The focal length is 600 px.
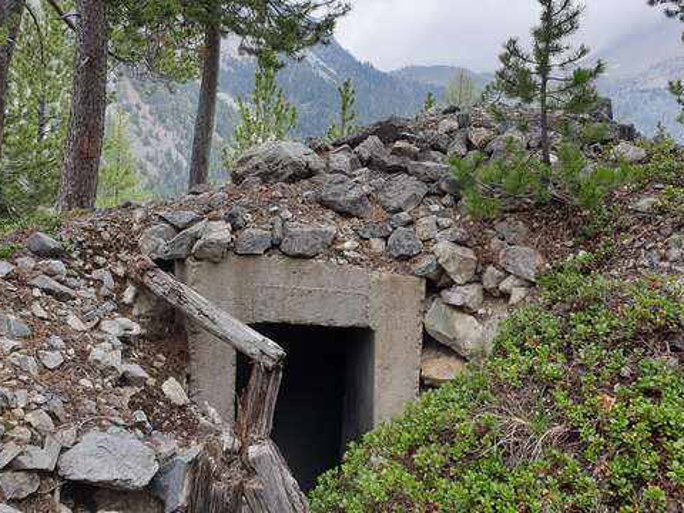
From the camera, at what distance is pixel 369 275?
531 centimetres

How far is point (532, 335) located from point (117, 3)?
621 centimetres

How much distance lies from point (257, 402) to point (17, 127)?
1188 cm

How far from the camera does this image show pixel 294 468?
8.08 meters

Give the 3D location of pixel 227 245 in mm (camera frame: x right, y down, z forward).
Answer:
(-977, -91, 5144)

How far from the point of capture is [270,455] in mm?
3358

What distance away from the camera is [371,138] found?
21.3ft

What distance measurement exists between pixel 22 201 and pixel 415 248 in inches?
387

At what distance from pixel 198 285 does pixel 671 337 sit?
3.61 metres

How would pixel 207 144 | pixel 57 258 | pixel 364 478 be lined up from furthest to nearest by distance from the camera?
pixel 207 144, pixel 57 258, pixel 364 478

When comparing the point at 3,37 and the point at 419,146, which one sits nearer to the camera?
the point at 3,37

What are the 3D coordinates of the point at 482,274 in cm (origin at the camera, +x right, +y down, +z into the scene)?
(126, 16, 530)

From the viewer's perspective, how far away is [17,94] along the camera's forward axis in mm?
14155

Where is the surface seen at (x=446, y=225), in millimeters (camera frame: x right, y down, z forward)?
(983, -287, 5547)

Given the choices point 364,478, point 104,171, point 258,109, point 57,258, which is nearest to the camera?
point 364,478

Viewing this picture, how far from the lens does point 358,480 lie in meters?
3.74

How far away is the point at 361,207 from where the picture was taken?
5.70 m

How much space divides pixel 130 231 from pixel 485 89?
3416 mm

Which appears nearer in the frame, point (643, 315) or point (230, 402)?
point (643, 315)

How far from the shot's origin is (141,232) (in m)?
5.32

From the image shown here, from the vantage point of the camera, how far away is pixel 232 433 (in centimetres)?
435

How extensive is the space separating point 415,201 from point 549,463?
121 inches

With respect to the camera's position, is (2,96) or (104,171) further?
(104,171)
